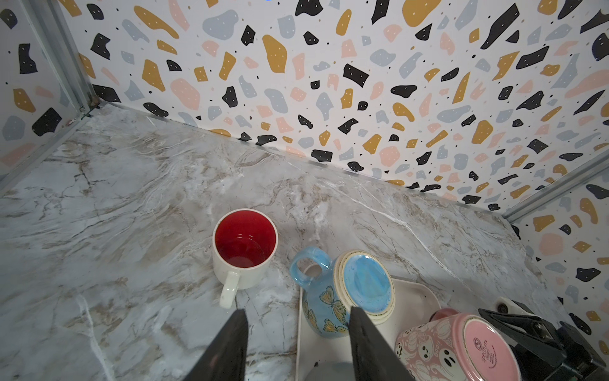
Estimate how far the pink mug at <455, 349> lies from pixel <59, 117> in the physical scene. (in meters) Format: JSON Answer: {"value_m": 0.71}
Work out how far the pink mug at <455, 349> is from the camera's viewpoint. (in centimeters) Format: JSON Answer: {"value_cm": 22}
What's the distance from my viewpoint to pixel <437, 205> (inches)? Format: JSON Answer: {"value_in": 23}
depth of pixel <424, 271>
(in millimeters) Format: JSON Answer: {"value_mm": 447}
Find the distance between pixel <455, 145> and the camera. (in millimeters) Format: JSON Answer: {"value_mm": 535}
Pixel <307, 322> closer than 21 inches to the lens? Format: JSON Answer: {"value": true}
